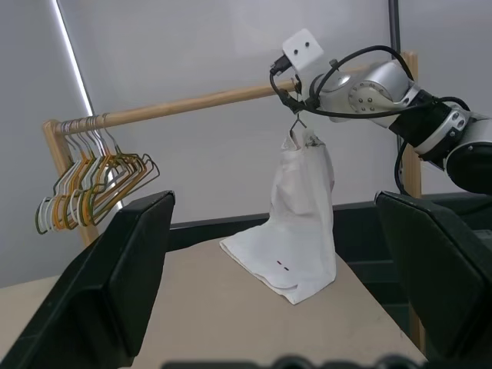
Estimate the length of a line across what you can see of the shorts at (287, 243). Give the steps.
Physical size: about 24.6 cm
Opposite edges: (263, 283), (333, 171)
Apparent size = sqrt((333 - 263)^2 + (283 - 171)^2) = 132 px
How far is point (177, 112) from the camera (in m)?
0.667
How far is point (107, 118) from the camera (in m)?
0.622
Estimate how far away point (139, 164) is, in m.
0.741
